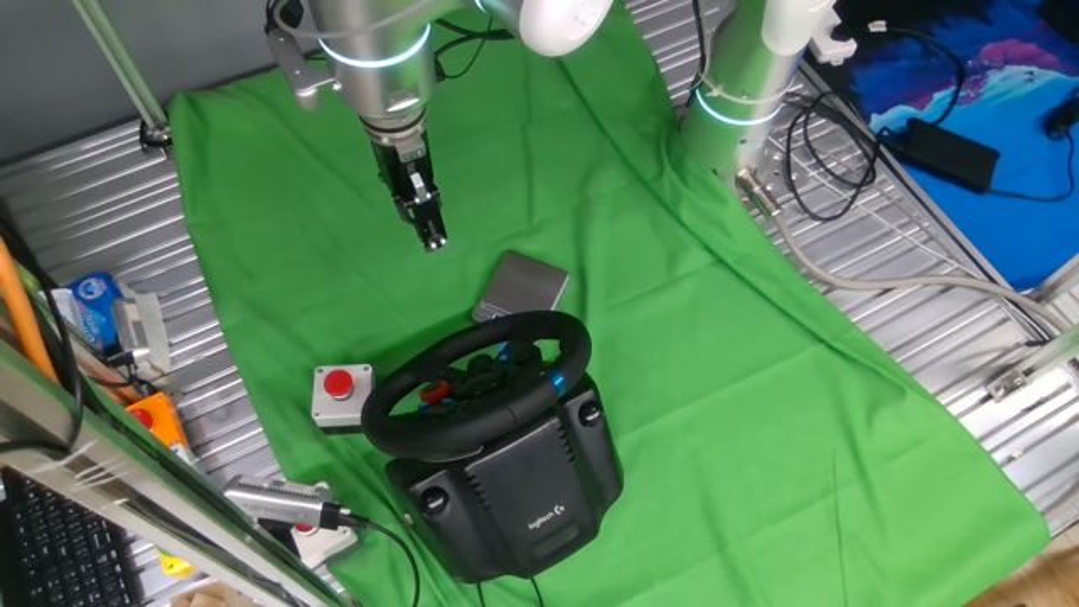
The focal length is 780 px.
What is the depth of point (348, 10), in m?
0.624
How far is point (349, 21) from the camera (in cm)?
63.3
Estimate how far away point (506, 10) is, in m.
0.633
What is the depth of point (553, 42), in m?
0.636
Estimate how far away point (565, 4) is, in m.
0.608
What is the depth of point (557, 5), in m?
0.606
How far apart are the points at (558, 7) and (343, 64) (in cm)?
20.7
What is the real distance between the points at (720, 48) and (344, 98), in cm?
51.3
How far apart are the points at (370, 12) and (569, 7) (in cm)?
16.0
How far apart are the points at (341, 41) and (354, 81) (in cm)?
4.8
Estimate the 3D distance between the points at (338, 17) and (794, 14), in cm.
53.5
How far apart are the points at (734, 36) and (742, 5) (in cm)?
4.7
